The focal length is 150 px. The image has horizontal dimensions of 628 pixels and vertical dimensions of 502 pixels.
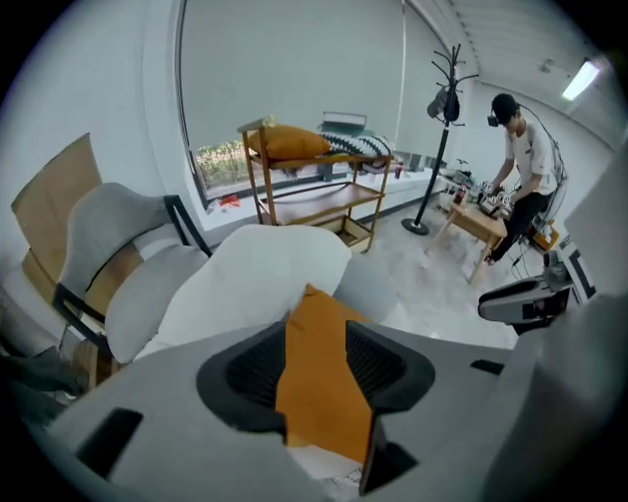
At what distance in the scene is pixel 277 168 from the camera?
0.39m

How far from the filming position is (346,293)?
1.744 feet

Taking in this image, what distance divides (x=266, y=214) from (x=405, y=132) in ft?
5.54

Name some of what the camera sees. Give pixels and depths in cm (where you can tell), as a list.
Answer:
- coat stand [440, 145]
- grey chair [106, 235]
- cushion [321, 323]
- wooden rack [315, 190]: 84.6 cm
- small wooden table [475, 221]

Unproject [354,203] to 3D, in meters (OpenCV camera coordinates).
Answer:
(0.199, -0.234, 0.700)

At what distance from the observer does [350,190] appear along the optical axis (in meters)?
0.85

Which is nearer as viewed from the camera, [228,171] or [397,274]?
[228,171]

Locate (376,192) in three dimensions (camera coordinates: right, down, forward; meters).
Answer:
(0.371, -0.350, 0.820)

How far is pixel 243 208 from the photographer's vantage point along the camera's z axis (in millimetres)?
791

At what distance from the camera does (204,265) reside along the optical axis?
37.9 centimetres

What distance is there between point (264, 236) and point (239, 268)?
0.415 feet

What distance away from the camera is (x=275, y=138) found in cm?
33.0

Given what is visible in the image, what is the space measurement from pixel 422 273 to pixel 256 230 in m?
1.09

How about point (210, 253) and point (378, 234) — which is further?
point (378, 234)

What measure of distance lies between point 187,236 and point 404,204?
82.15 inches

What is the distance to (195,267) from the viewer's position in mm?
393

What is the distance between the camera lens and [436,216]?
159.1 cm

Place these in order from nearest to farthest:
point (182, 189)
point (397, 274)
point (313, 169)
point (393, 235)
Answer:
point (182, 189), point (397, 274), point (313, 169), point (393, 235)
